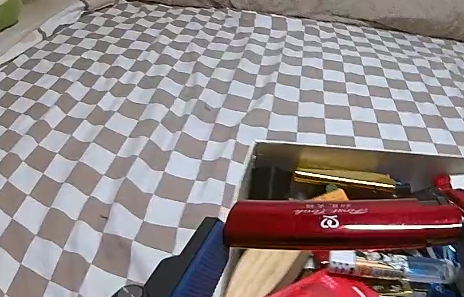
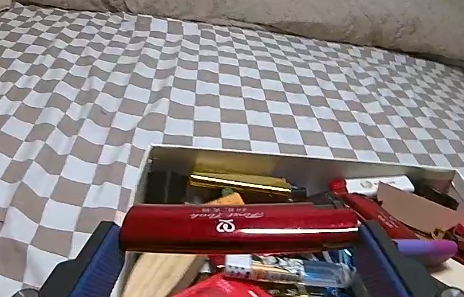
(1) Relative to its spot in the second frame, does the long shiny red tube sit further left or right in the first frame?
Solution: right
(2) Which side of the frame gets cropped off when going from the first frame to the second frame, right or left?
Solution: left
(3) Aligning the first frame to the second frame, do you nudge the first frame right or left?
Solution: left
